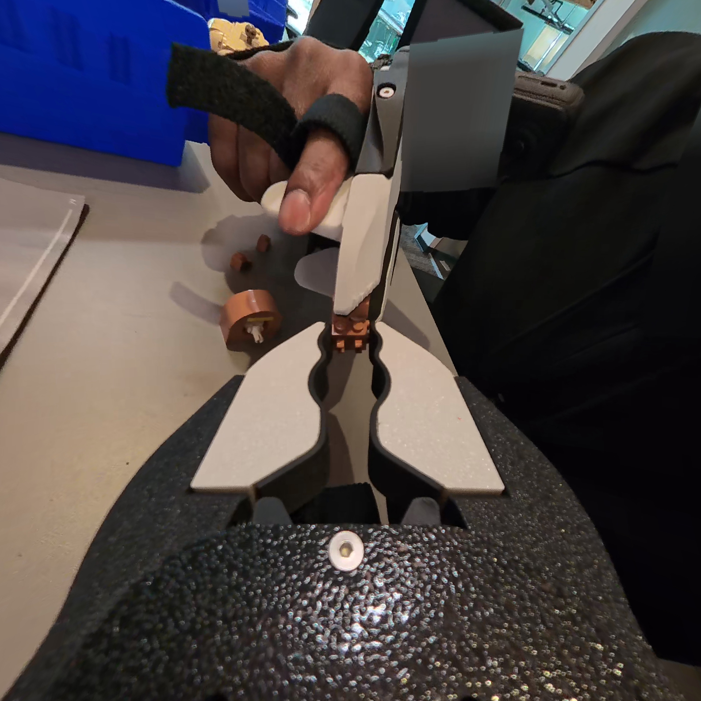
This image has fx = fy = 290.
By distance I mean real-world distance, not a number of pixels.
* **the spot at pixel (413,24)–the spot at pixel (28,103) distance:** 870 mm
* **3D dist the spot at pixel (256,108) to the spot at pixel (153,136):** 158 mm
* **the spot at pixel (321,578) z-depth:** 46 mm
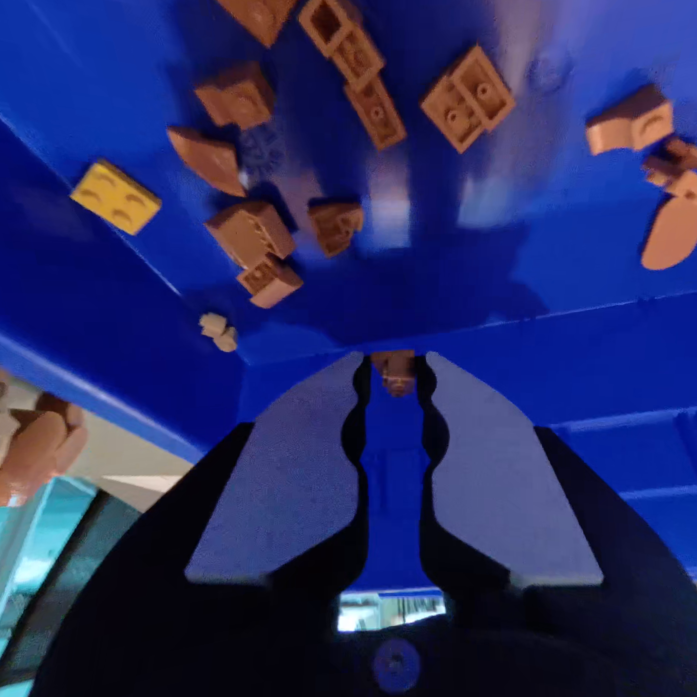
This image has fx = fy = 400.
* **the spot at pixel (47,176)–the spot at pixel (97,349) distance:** 47 mm
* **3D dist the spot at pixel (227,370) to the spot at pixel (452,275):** 105 mm
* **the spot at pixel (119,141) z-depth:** 117 mm
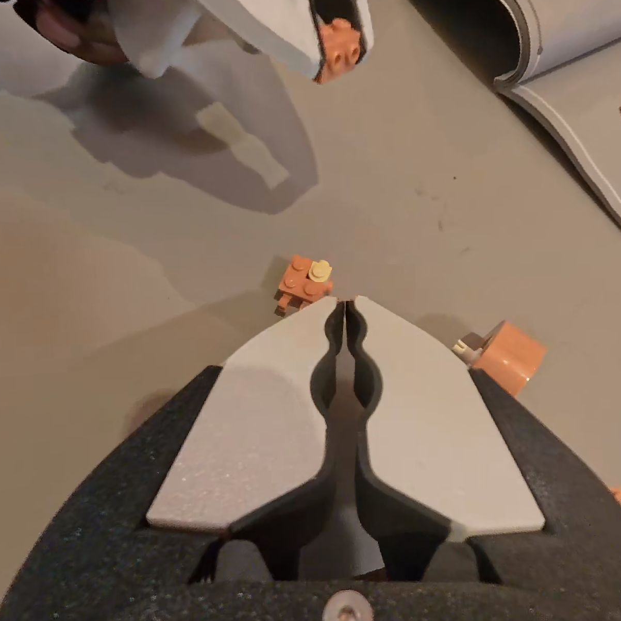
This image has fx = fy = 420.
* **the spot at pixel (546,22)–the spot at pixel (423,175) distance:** 86 mm
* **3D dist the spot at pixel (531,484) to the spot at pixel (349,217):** 140 mm
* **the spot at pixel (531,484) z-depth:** 66 mm
